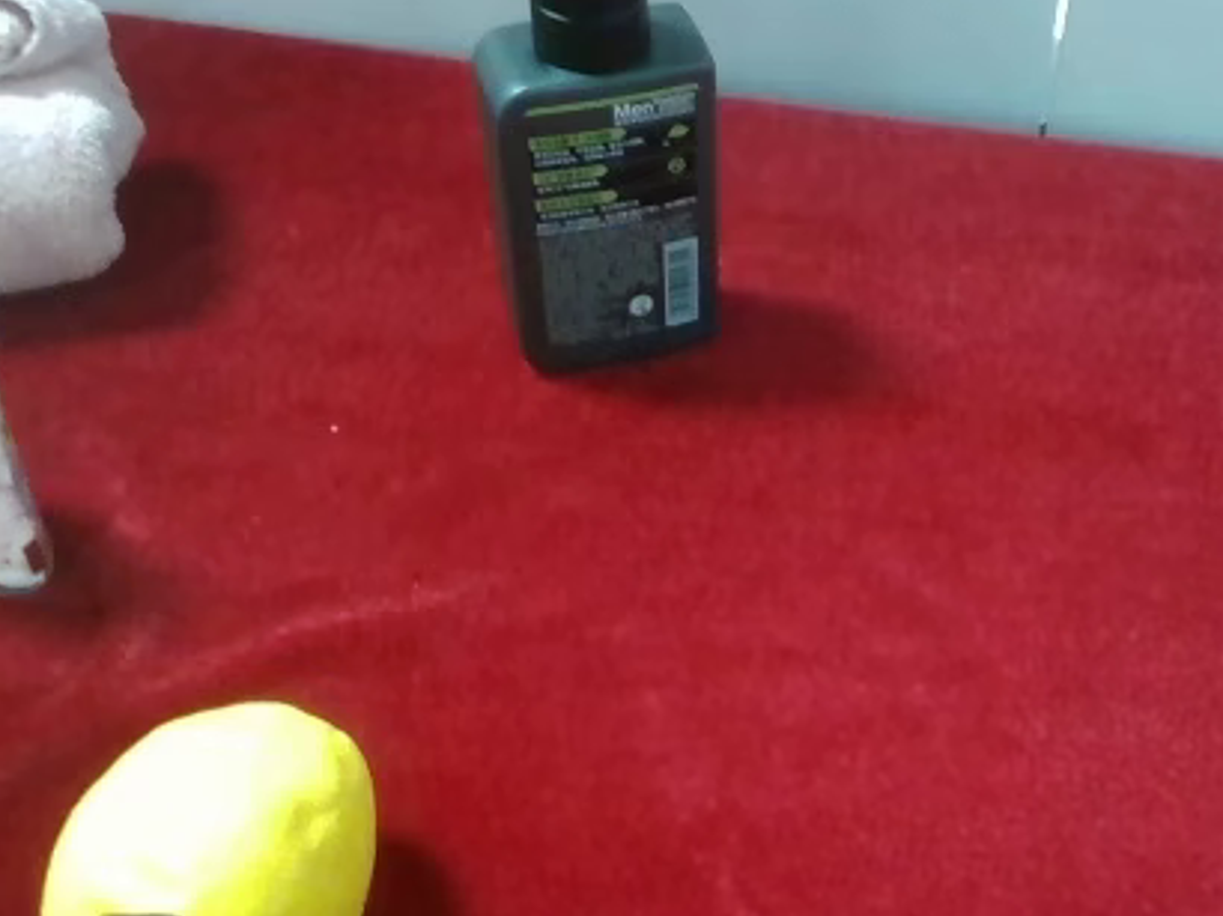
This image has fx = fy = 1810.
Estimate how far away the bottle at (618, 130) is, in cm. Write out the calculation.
Real size: about 6.4 cm
Endpoints: (488, 146), (713, 119)
Size in the image = sqrt((713 - 488)^2 + (146 - 119)^2) = 227 px
Depth = focal length * real size / size in the image = 1810 * 6.4 / 227 = 51.0 cm
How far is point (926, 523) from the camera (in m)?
0.524
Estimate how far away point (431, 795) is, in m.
0.450
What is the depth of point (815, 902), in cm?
43.4
